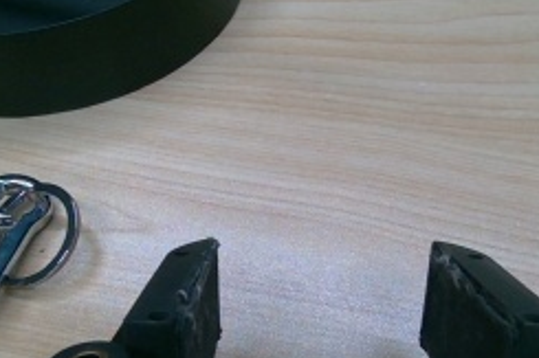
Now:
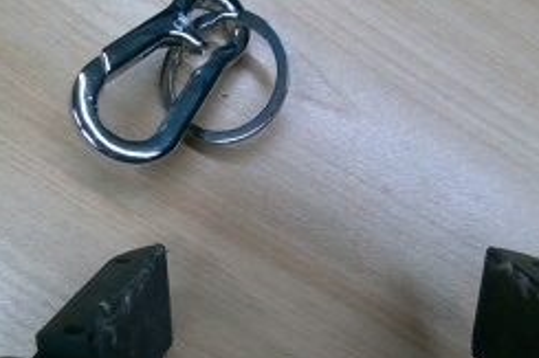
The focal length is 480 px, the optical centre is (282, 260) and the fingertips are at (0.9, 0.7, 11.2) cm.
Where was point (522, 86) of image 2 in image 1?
[290, 166]
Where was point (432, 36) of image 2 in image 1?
[206, 157]
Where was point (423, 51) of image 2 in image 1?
[201, 169]
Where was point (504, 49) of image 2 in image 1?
[267, 147]
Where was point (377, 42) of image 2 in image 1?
[162, 175]
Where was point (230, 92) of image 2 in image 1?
[47, 247]
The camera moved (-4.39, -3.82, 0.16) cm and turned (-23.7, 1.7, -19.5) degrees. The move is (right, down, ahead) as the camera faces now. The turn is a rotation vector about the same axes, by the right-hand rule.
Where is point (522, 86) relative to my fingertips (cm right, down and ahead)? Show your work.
Match in image 1: (290, 166)
Lens distortion: small
With the camera's turn undone = (290, 166) rotated by (23.7, -1.7, 19.5) degrees = (351, -61)
Parallax in x = 351 - 522 = -171 px
Pixels from centre = 351 - 282 = 69 px
Depth = (focal length · move right - pixels from centre · move ahead) / parallax = (480 · (-4.39) - 69 · 0.16) / (-171) = (-2107.2 - 11.04) / (-171) = -2118.24 / (-171) = 12.4 cm
Right of the camera = (x - centre x) · depth / focal length = (522 - 282) · 12.4 / 480 = 6.2 cm
Down from the camera = (y - centre y) · depth / focal length = (86 - 260) · 12.4 / 480 = -4.5 cm
Offset = (right, down, depth) - fingertips = (6.2, -4.5, 12.4) - (0.9, 0.7, 11.2) = (5.3, -5.2, 1.2) cm
Between the fingers? no
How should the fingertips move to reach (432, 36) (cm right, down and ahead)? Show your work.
Match in image 1: (206, 157)
Lens distortion: small
With the camera's turn undone = (206, 157) rotated by (23.7, -1.7, 19.5) degrees = (260, -112)
Parallax in x = 260 - 432 = -172 px
Pixels from centre = 260 - 282 = -22 px
Depth = (focal length · move right - pixels from centre · move ahead) / parallax = (480 · (-4.39) - (-22) · 0.16) / (-172) = (-2107.2 - (-3.52)) / (-172) = -2103.68 / (-172) = 12.2 cm
Right of the camera = (x - centre x) · depth / focal length = (432 - 282) · 12.2 / 480 = 3.8 cm
Down from the camera = (y - centre y) · depth / focal length = (36 - 260) · 12.2 / 480 = -5.7 cm
Offset = (right, down, depth) - fingertips = (3.8, -5.7, 12.2) - (0.9, 0.7, 11.2) = (2.9, -6.4, 1.0) cm
Between the fingers? no
